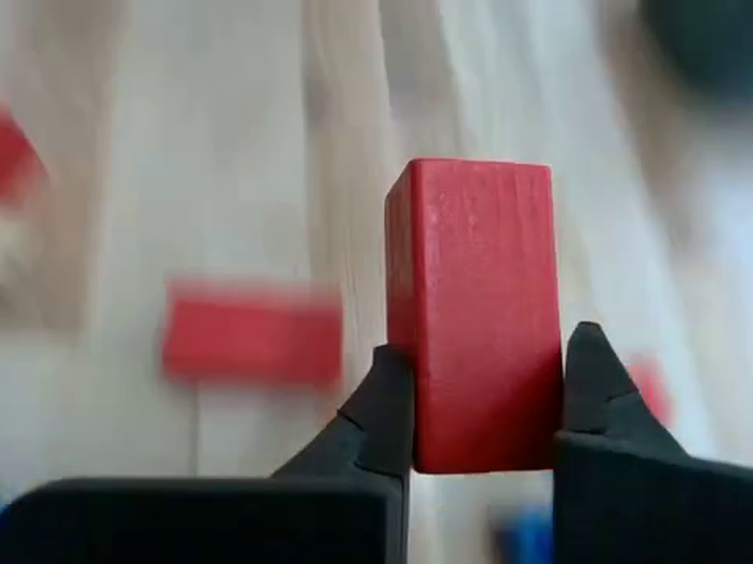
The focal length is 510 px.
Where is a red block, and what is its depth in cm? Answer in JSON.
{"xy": [474, 307], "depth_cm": 9.9}
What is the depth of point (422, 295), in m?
0.099
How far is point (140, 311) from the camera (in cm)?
19.9
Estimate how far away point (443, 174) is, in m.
0.101
